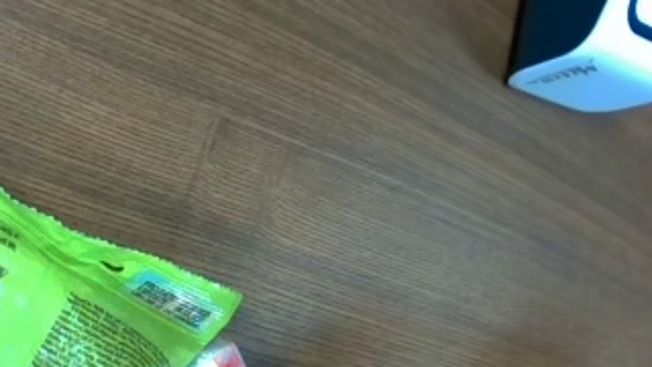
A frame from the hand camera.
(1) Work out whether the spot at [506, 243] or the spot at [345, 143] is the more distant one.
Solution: spot at [506, 243]
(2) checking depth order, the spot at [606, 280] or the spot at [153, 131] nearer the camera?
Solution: spot at [153, 131]
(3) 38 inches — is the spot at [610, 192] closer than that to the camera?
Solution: Yes
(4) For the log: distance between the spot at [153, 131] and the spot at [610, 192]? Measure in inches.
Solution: 12
